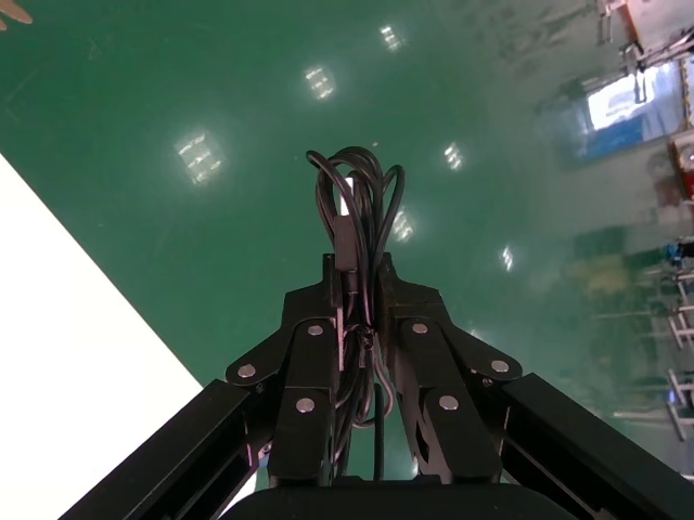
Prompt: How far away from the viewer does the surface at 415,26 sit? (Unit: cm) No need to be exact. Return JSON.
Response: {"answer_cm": 101}

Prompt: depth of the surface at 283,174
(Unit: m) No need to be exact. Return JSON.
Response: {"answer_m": 0.63}

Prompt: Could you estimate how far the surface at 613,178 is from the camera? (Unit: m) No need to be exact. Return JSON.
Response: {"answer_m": 2.10}

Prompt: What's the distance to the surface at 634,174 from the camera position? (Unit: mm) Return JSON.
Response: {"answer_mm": 2448}

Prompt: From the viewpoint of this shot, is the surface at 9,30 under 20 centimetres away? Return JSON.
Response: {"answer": false}

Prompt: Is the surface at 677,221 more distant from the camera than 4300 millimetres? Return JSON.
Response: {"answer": false}

